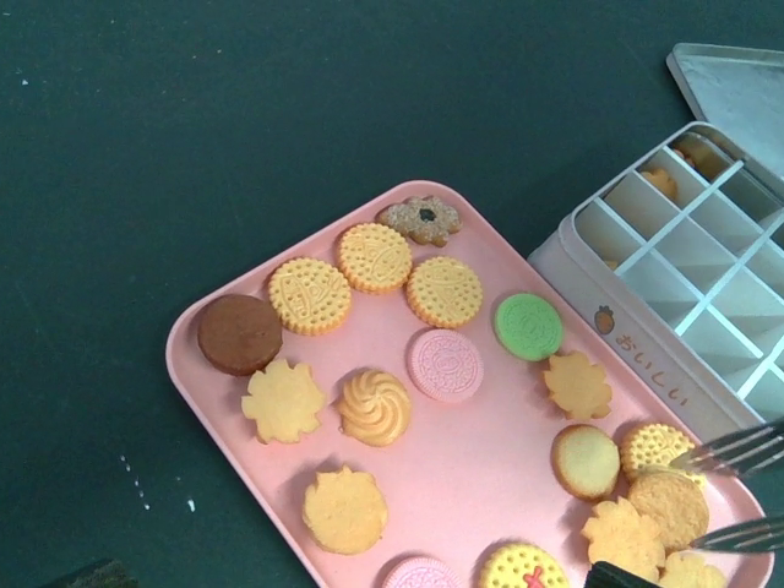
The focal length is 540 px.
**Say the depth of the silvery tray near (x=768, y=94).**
Looking through the camera, the silvery tray near (x=768, y=94) is about 51.2cm away.

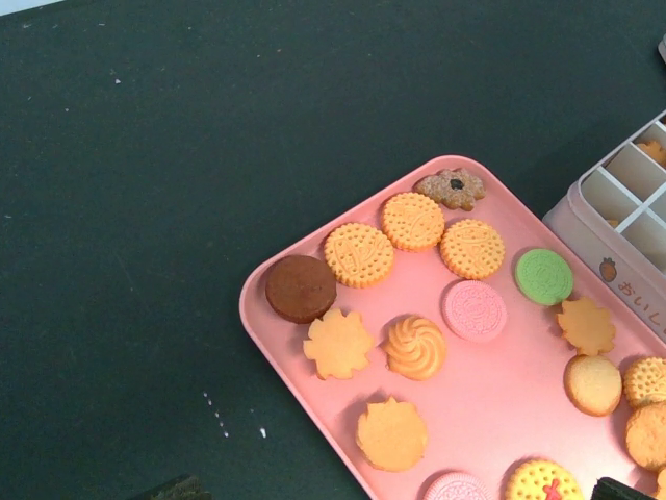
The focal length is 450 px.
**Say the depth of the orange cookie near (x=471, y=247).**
Looking through the camera, the orange cookie near (x=471, y=247) is about 32.8cm away.

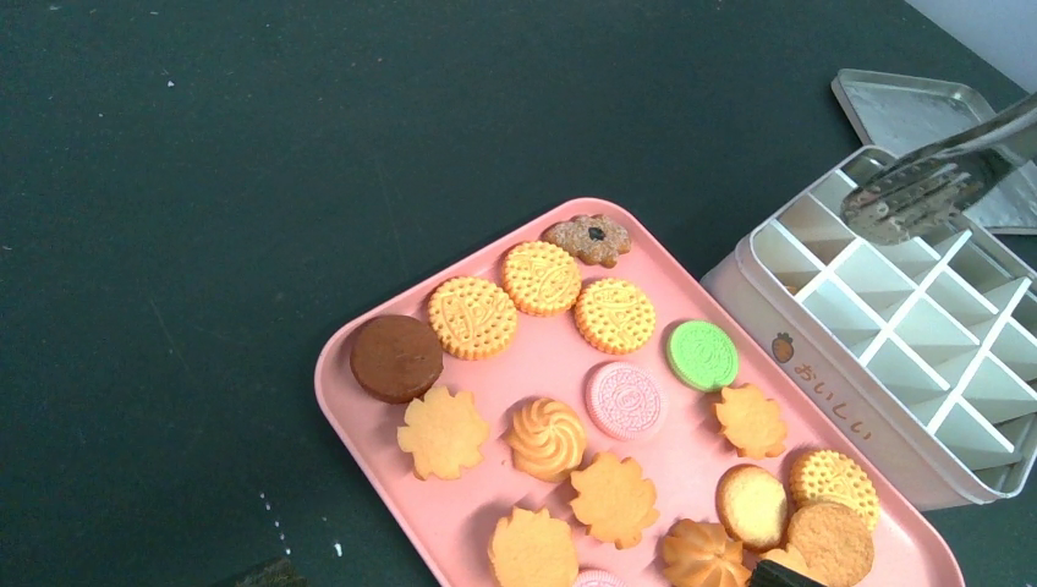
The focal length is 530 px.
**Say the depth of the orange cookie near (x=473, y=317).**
Looking through the camera, the orange cookie near (x=473, y=317) is about 28.3cm away.

